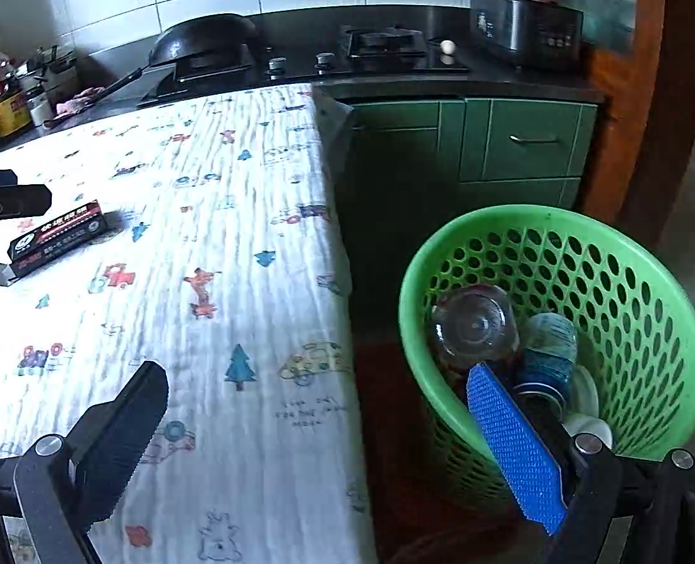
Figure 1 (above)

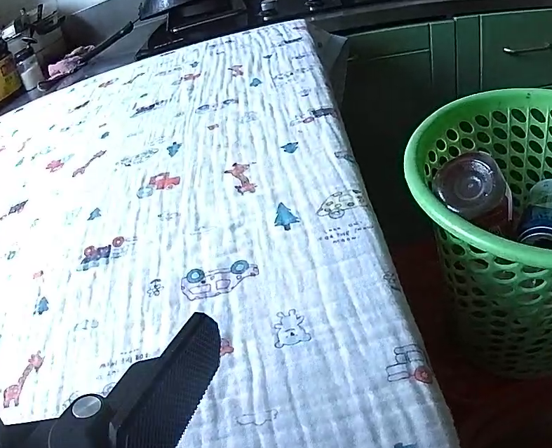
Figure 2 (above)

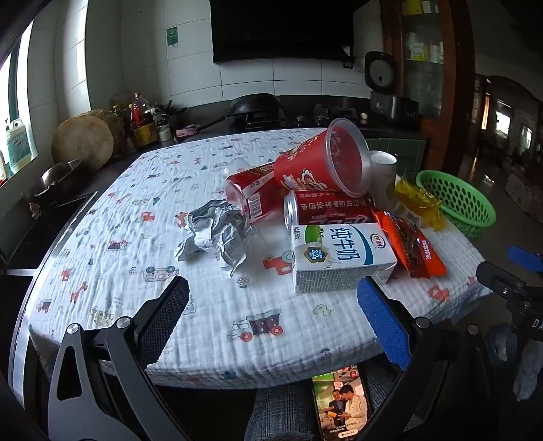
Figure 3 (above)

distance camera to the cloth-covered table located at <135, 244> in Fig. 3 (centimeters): 28
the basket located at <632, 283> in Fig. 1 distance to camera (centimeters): 31
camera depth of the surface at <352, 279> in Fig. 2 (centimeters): 25
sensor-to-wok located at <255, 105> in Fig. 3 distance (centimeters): 94
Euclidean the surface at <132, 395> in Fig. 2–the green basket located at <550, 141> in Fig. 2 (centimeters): 49
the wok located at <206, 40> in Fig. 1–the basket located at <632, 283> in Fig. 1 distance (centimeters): 96
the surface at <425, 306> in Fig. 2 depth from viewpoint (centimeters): 52
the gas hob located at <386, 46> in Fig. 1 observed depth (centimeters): 83
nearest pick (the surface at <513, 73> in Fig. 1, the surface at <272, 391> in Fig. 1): surface at <272, 391> in Fig. 1
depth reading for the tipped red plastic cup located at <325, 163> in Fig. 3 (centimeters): 20
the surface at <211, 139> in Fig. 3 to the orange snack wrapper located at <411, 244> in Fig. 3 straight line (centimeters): 75
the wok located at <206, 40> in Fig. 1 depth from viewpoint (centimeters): 75
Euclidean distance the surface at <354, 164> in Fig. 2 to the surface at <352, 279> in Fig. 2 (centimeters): 13
